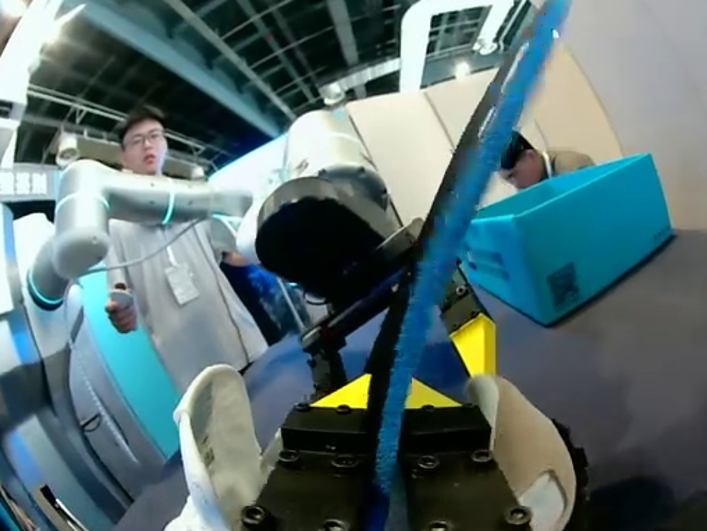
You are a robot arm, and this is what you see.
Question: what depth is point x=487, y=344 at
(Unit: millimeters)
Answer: 127

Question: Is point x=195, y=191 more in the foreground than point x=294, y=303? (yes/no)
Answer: yes

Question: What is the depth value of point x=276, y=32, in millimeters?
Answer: 3628

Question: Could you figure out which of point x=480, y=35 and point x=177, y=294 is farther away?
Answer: point x=480, y=35

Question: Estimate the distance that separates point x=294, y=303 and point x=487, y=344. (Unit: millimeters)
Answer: 2170

